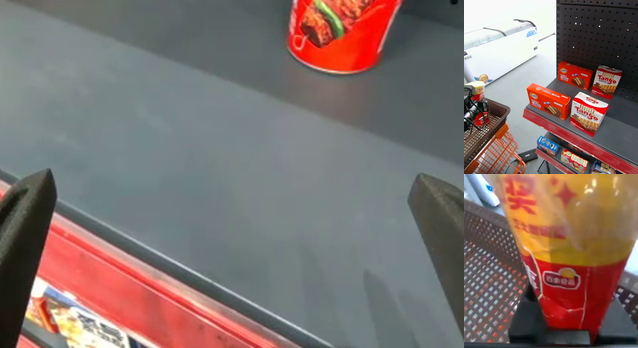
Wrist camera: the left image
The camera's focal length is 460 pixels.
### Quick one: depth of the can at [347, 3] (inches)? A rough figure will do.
About 12 in

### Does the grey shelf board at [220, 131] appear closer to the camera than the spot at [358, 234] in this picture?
Nope

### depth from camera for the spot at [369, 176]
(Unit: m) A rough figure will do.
About 0.28 m

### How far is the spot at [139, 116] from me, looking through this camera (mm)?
About 300 mm

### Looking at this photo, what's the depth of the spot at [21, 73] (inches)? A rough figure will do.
About 13 in

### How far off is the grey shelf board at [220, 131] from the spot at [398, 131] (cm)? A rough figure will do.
About 12 cm

